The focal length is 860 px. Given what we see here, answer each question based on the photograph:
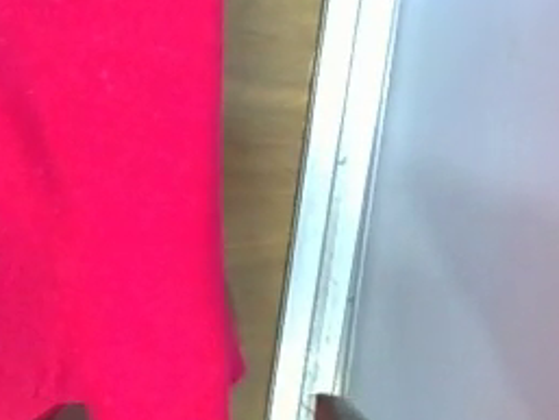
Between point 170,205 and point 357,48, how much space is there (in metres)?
0.072

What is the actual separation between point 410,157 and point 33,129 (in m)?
0.103

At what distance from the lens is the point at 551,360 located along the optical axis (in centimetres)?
18.9

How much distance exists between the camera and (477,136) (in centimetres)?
22.0

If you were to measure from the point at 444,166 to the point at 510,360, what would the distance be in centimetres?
5.5

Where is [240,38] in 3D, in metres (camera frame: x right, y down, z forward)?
(-0.011, -0.045, 0.235)

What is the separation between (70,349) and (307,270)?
74 millimetres

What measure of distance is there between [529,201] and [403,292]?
5.2 cm

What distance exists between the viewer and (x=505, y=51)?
214 millimetres

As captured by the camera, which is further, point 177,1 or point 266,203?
point 266,203

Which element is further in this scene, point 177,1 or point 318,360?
point 318,360

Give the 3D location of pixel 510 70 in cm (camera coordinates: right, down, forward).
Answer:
(5.5, -3.3, 21.2)

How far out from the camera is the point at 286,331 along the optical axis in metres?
0.253

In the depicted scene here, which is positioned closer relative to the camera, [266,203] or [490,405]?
[490,405]

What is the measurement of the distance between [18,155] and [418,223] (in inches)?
4.21

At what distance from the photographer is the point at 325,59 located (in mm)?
241

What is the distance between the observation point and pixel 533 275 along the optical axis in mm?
197

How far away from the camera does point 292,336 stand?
25.3 cm

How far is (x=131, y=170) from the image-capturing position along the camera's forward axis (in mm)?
206

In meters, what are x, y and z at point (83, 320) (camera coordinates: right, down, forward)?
(-0.049, 0.028, 0.211)

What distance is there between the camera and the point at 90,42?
0.199 meters
